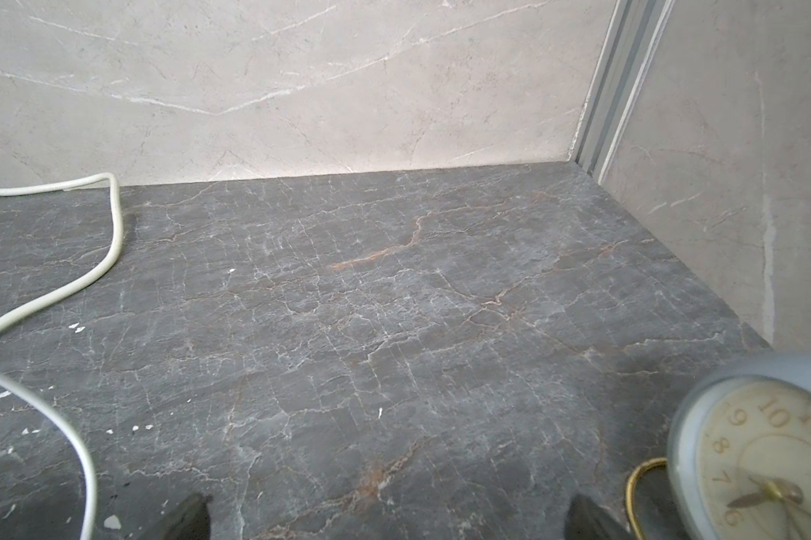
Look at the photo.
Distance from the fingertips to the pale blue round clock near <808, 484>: 13.7 cm.
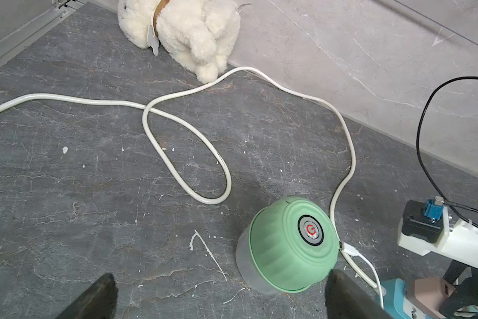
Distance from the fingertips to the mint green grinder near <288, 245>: 15.1 cm.
